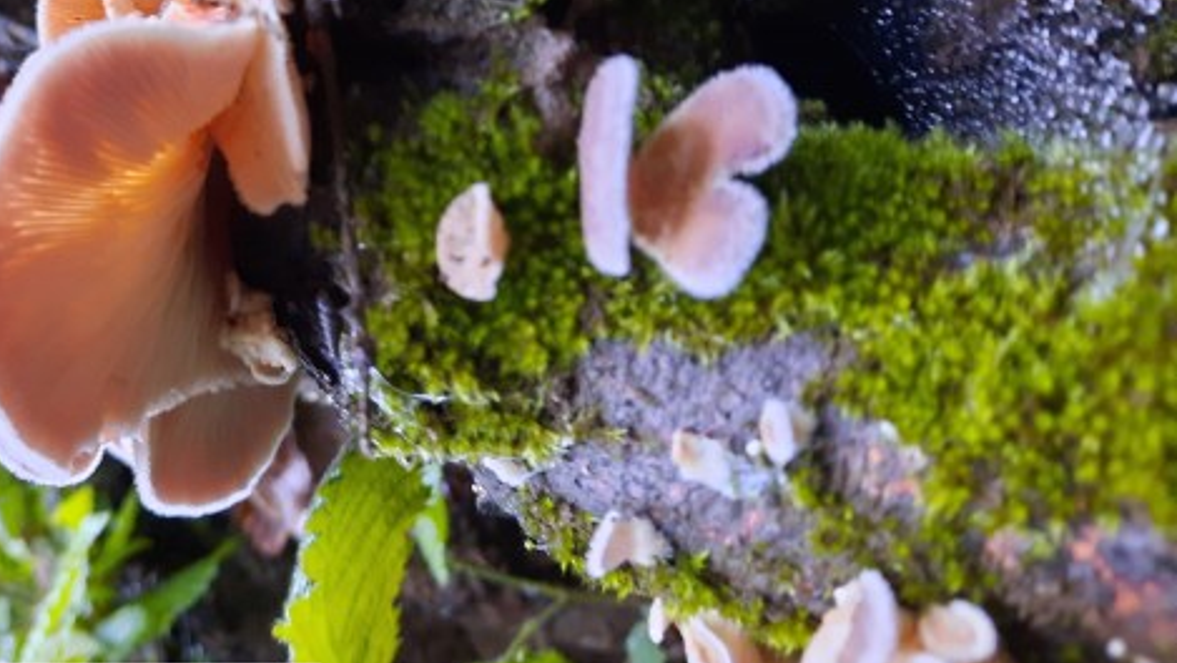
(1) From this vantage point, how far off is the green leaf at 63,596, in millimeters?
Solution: Around 279 millimeters.
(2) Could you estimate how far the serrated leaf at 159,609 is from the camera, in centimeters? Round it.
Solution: 31 centimeters.
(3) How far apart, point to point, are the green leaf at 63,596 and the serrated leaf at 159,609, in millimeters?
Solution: Roughly 33 millimeters in a straight line.
